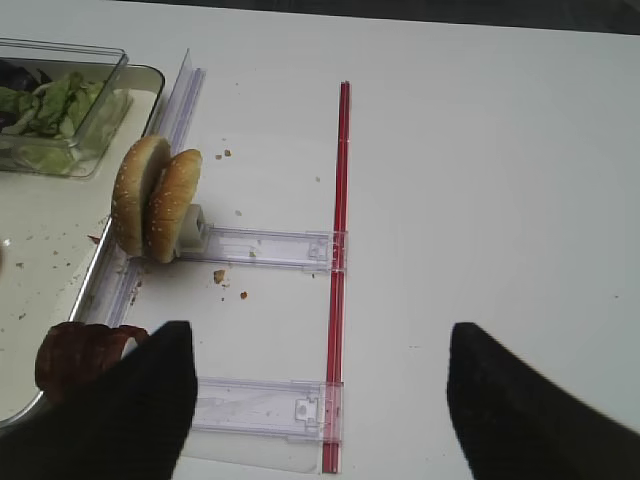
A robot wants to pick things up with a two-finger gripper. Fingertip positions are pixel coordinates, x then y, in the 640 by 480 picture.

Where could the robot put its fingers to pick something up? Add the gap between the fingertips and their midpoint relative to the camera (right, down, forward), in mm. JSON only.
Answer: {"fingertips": [[111, 186], [211, 207]], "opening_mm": 76, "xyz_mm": [-117, -20, 354]}

